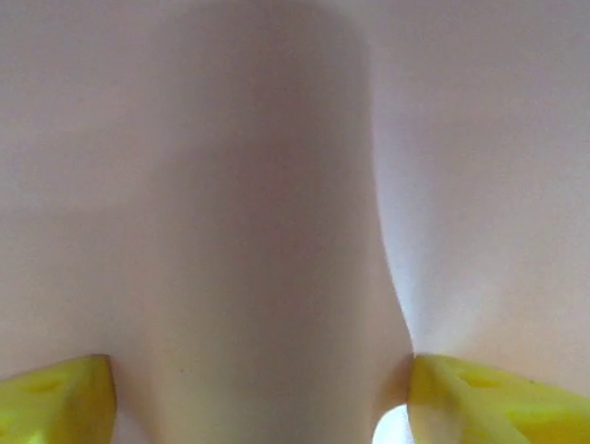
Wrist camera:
depth reading for the pink paper located at (264, 206) = 81 millimetres
the spot at pixel (493, 194) camera depth = 86 millimetres
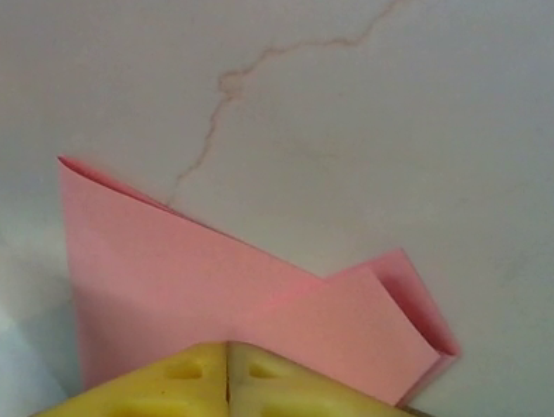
depth reading for the paper located at (196, 285) = 96 millimetres
the spot at pixel (169, 17) camera depth = 79 millimetres
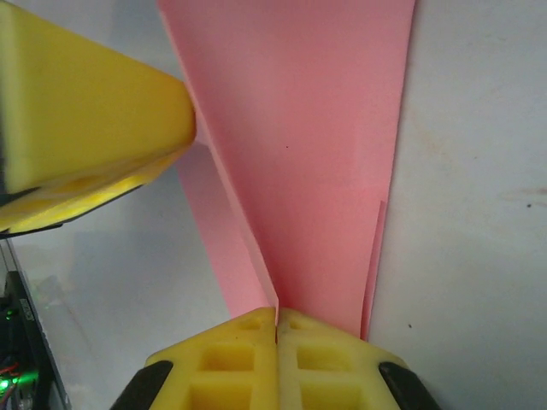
depth reading for the folded pink paper located at (316, 128) = 96 millimetres
the spot at pixel (63, 379) camera depth = 255 millimetres
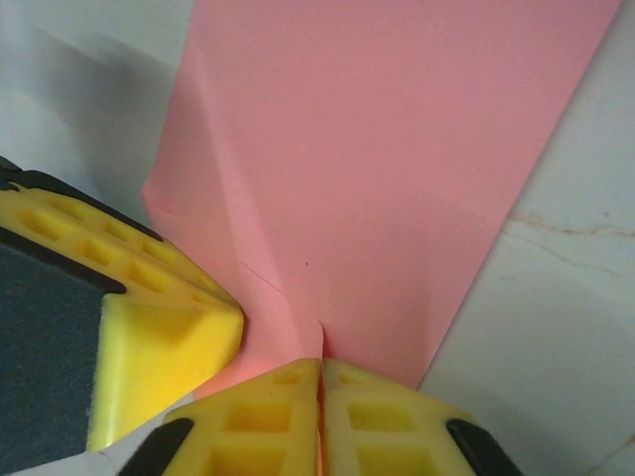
depth reading for the sheet located at (396, 178) = 83 millimetres
the spot at pixel (266, 154) camera depth = 100 millimetres
